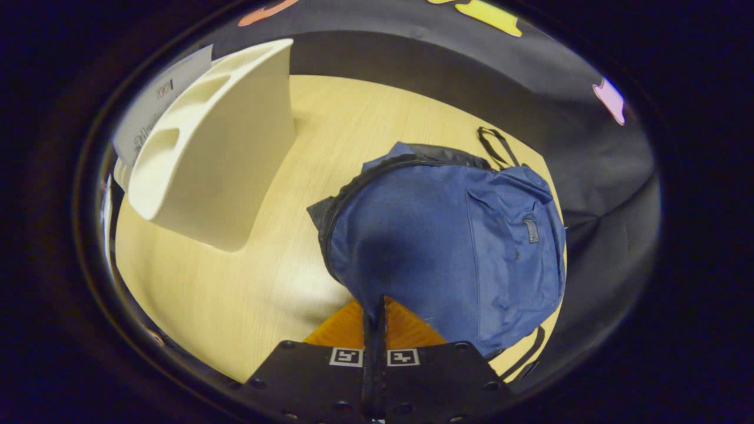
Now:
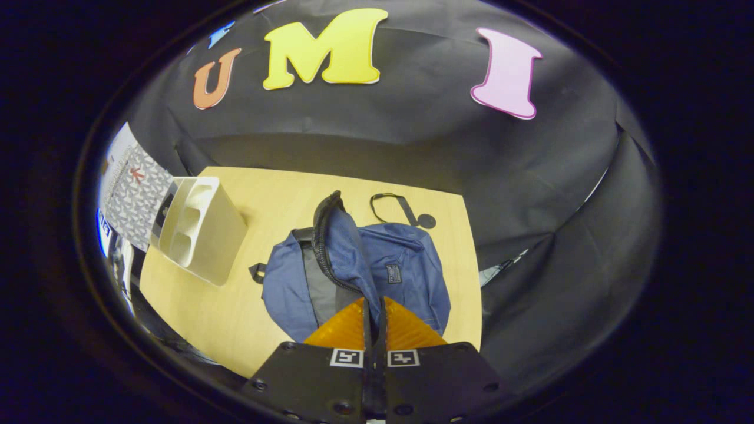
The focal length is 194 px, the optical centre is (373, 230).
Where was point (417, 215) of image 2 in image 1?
[520, 163]
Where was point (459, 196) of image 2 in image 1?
[542, 158]
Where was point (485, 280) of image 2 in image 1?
hidden
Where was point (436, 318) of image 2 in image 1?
[560, 277]
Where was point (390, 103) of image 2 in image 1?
[527, 54]
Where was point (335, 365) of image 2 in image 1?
on the gripper
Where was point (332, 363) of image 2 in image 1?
on the gripper
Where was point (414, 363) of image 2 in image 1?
on the gripper
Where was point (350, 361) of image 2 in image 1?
on the gripper
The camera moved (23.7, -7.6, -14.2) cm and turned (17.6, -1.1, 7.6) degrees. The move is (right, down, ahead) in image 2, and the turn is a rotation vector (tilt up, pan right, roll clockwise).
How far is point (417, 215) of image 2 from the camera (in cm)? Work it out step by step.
In image 1: (520, 163)
Lens distortion: too large to triangulate
Estimated depth: about 54.4 cm
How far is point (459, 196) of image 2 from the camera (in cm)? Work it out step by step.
In image 1: (542, 158)
Lens distortion: too large to triangulate
Estimated depth: about 61.5 cm
